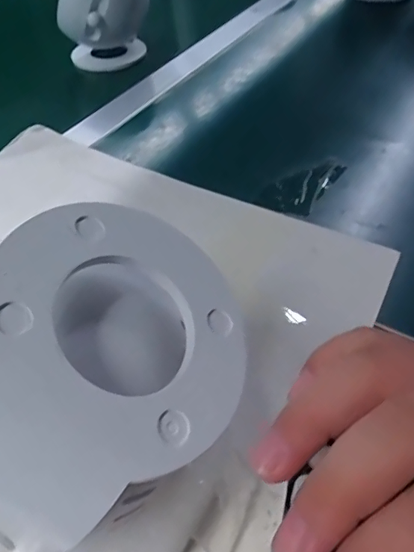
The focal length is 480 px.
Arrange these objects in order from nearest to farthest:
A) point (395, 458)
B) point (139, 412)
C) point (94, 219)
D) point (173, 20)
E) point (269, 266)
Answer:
point (395, 458) < point (139, 412) < point (94, 219) < point (269, 266) < point (173, 20)

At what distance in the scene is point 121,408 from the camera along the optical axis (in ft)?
0.482

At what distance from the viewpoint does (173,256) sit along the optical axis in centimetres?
18.2

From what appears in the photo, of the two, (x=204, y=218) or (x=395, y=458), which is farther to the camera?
(x=204, y=218)

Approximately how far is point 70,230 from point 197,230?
214 mm

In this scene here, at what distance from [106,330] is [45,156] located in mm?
299

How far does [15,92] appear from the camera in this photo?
0.579 metres

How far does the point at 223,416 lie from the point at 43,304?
68 millimetres

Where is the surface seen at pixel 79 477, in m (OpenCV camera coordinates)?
(-0.036, 0.056, 0.141)

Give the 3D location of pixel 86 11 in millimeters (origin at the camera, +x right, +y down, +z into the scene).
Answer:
(-131, -286, 499)

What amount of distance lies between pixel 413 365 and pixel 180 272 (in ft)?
0.275

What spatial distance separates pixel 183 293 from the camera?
178 mm

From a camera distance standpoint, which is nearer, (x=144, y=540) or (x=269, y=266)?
(x=144, y=540)

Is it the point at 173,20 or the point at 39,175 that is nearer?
the point at 39,175

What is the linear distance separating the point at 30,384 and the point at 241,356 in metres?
0.074

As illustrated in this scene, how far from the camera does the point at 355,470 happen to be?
0.401 feet

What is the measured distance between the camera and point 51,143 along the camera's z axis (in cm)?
43.5

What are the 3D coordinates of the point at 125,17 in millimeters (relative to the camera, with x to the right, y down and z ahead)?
(-91, -288, 514)

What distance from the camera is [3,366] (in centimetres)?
13.5

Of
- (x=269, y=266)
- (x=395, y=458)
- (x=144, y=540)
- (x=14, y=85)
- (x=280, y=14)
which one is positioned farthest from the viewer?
(x=280, y=14)

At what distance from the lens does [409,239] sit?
34.6 centimetres

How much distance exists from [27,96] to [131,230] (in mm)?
496

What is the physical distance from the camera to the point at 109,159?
41.5cm
